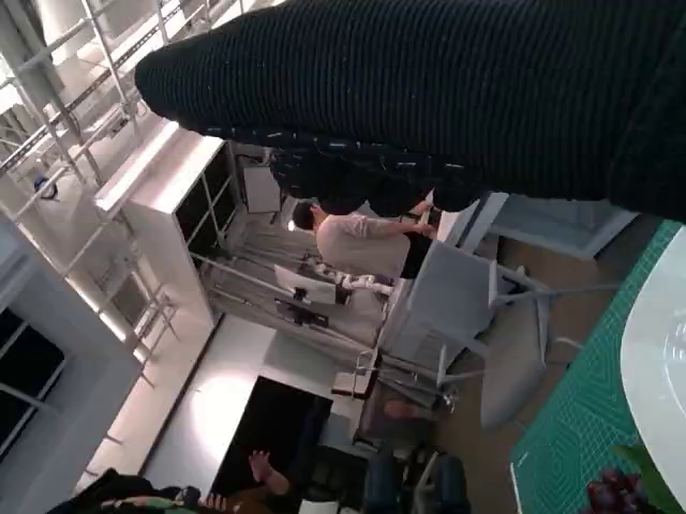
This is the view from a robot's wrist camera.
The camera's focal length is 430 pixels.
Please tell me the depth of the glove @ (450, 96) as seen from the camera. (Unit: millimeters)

69

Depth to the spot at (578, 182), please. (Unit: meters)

0.066

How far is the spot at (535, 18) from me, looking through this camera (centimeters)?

6.3

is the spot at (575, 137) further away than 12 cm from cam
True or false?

false

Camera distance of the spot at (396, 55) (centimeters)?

7.1

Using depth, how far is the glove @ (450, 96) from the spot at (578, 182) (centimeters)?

2.4

